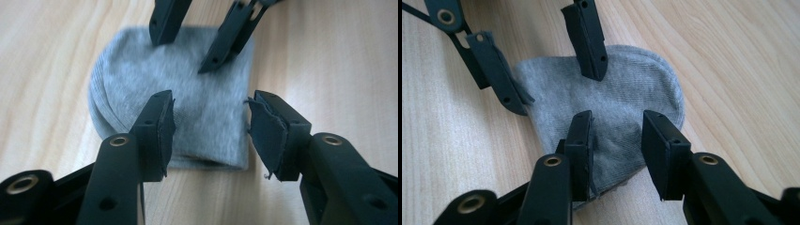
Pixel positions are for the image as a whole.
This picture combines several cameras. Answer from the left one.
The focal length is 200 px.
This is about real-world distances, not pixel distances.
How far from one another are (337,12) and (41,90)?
0.727 ft

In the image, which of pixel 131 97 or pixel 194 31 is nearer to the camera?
pixel 131 97

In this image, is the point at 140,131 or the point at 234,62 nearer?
the point at 140,131

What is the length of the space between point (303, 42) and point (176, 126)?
0.109 metres

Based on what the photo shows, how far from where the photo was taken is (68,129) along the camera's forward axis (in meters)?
0.130

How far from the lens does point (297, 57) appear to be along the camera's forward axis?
136 mm

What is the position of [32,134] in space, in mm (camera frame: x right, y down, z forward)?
(-108, 14, 131)

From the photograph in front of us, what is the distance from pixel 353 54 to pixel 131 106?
0.468 feet

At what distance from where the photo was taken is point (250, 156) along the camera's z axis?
0.369 ft

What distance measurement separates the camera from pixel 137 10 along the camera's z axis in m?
0.168

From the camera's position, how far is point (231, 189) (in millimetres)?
107

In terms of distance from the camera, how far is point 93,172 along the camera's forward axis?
0.167 feet

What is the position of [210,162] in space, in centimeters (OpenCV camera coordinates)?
(0.6, 2.7, 11.1)

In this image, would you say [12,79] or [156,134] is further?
[12,79]

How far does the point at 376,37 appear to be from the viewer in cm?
13.7

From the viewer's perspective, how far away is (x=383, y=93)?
120mm

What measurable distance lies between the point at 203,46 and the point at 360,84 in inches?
3.89

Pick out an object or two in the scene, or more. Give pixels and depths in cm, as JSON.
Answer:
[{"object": "grey sock", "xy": [197, 107], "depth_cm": 9.9}]
